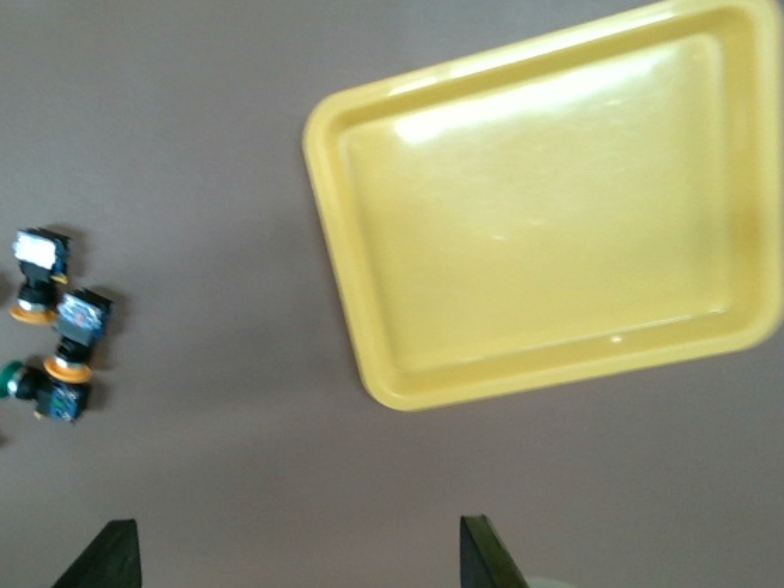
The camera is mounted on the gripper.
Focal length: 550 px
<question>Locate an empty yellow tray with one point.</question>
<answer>559,227</answer>
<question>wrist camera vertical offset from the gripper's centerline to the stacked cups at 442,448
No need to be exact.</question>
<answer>No stacked cups in view, so I can't say.</answer>
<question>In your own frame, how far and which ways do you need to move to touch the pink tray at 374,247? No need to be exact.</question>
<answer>I can't see the pink tray here.</answer>
